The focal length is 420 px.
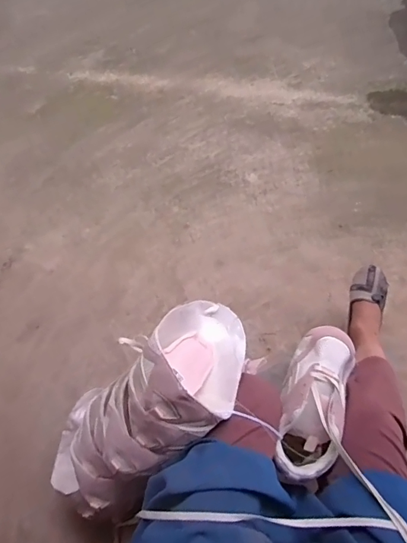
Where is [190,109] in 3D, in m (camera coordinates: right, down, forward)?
(-0.052, -0.661, 1.705)

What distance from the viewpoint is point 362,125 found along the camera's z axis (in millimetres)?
1669

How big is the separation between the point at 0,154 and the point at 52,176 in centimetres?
34.8

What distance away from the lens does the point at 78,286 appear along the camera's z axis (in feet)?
3.818

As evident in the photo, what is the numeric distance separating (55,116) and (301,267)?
3.678 ft

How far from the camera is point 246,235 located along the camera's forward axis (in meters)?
1.251

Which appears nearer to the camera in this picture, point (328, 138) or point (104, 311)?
point (104, 311)

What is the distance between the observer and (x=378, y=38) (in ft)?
6.617

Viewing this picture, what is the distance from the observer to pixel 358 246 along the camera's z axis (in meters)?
1.258

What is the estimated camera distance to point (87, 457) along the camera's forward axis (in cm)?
67.2

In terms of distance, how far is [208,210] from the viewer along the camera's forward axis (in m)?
1.338

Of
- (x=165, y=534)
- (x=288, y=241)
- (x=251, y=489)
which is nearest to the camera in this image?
(x=165, y=534)

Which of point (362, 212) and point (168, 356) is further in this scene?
point (362, 212)

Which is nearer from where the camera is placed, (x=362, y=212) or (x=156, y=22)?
(x=362, y=212)

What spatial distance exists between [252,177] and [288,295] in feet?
1.596

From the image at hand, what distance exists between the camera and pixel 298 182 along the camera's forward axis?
1.412 m

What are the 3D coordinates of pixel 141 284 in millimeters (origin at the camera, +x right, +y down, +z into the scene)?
(-171, 35, 1149)

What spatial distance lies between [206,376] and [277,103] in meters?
1.450

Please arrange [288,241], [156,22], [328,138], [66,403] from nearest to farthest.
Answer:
1. [66,403]
2. [288,241]
3. [328,138]
4. [156,22]

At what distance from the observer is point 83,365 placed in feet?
3.374

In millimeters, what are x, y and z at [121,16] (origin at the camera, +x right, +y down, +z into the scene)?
(-432, -1350, 2211)

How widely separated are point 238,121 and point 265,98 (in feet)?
0.686

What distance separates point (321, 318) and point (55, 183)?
3.192 ft
